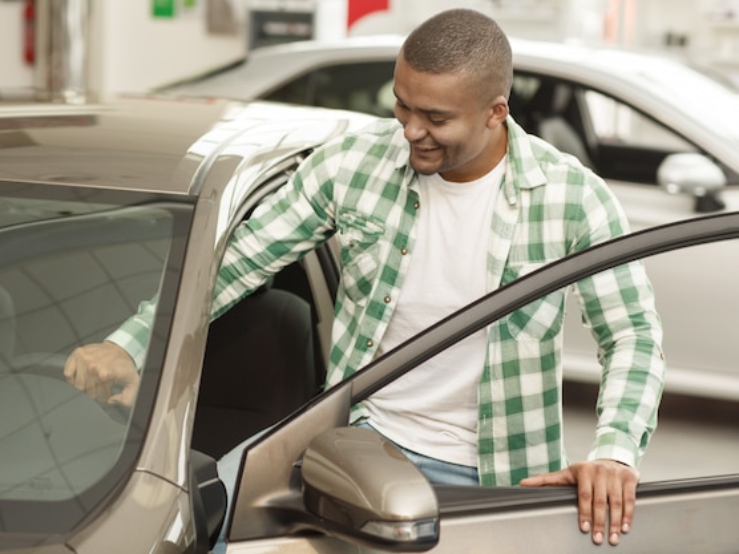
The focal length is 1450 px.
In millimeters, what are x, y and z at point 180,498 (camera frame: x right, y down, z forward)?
(-237, 278, 1817)

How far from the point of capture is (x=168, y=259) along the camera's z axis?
2.11m

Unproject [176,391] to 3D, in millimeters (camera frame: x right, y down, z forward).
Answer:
(-256, 151, 1919)

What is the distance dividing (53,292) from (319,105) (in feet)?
13.2

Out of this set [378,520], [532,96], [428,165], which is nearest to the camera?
[378,520]

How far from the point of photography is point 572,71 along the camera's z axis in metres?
5.63

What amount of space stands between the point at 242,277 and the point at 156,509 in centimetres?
75

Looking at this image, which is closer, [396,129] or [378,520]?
[378,520]

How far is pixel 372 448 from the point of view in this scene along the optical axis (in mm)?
1790

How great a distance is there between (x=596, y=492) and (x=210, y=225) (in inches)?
27.0

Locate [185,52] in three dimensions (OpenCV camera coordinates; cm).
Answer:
(-149, -181, 1172)

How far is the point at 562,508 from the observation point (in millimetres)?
1923

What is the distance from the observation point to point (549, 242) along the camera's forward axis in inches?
93.4

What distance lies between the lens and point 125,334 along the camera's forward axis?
2.03 metres

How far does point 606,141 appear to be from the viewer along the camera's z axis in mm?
6939

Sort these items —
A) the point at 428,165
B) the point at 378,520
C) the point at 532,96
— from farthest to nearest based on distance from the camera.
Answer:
the point at 532,96 → the point at 428,165 → the point at 378,520

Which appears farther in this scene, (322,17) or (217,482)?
(322,17)

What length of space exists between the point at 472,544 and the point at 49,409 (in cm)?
61

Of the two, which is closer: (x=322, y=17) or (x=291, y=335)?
(x=291, y=335)

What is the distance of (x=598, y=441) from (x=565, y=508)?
0.76 feet

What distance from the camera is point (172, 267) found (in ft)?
6.86

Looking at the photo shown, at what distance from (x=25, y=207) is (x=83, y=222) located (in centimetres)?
10

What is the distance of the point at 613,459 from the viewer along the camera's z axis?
2104 mm
